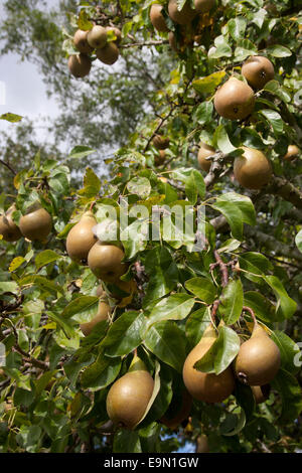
Give me the range from the camera to the brown pear near (205,379). (in metres)

0.77 m

Please report the distance between the lens and pixel (287,406). (in metres)

0.86 m

Along the viewing direction, how far away is the green leaf near (160,274) in metres?

0.86 m

Check whether the distance from the camera to pixel (266,347) exceeds 0.4 m. Write 1 for yes and 0 for no.

1

What's the range from the camera to pixel (116,224) in metres?

0.88 m

Pixel (153,294) is how far from the camera in metres?

0.85 m

Determine the distance from the brown pear near (205,379) to the green leaf near (160,274). (in metres)

0.16 m

